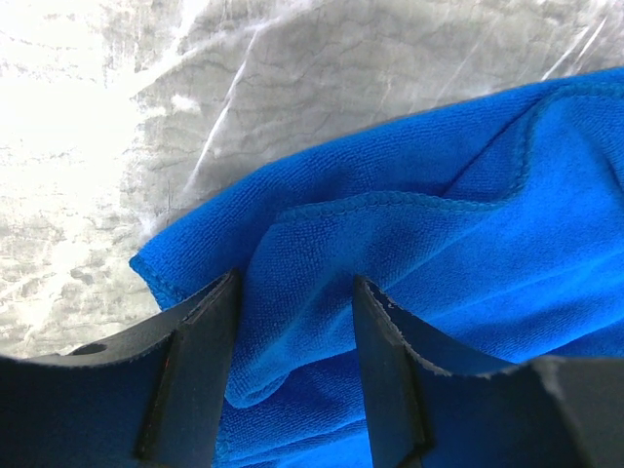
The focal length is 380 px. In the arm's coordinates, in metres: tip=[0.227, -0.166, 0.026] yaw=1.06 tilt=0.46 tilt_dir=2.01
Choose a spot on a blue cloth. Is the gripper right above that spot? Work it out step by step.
Blue cloth: at (480, 209)
Where the gripper would land: (295, 281)
Error right in the image ≈ 0.066 m
Error up in the image ≈ 0.030 m
Image right, in the arm's axes = (cos(yaw), sin(yaw)) = (cos(1.06), sin(1.06)) = (0.489, 0.872)
Image up, in the arm's axes = (-sin(yaw), cos(yaw)) = (-0.872, 0.489)
Move = error right × image right + error up × image up = 0.066 × (0.489, 0.872) + 0.030 × (-0.872, 0.489) = (0.006, 0.072) m
Target = tip + move = (0.227, -0.166) + (0.006, 0.072) = (0.233, -0.094) m
Length of the move = √(0.006² + 0.072²) = 0.072 m
Lined up (within 0.02 m)? 0.072 ≥ 0.02, so no
